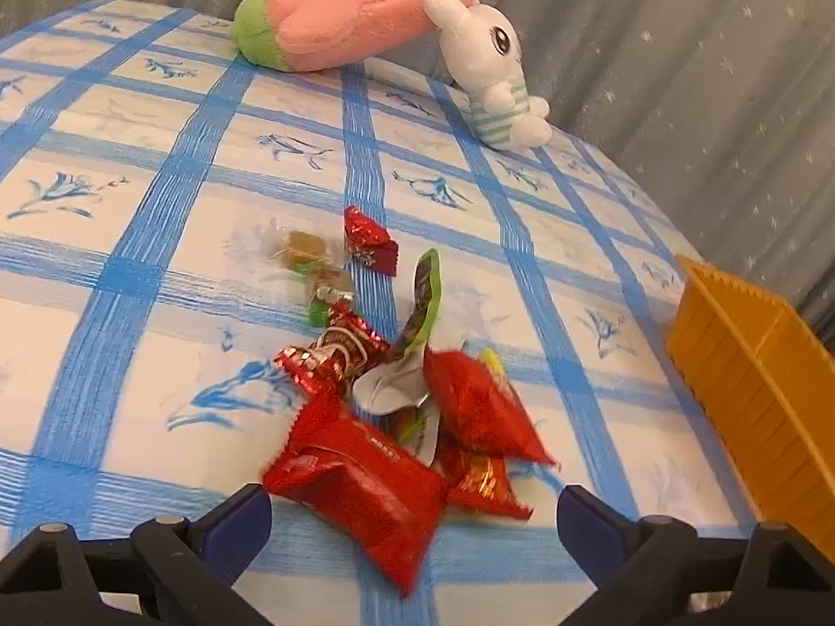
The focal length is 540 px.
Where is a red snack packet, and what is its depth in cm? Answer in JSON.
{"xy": [337, 463], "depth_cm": 16.0}
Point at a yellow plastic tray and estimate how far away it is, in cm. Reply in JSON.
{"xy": [818, 466], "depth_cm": 23.2}
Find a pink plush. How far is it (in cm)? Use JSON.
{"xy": [333, 11], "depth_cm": 38.7}
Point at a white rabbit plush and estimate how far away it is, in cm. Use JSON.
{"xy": [480, 46], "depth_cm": 42.6}
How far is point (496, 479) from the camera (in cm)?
19.5
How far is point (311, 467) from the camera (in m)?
0.16
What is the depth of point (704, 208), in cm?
100.3
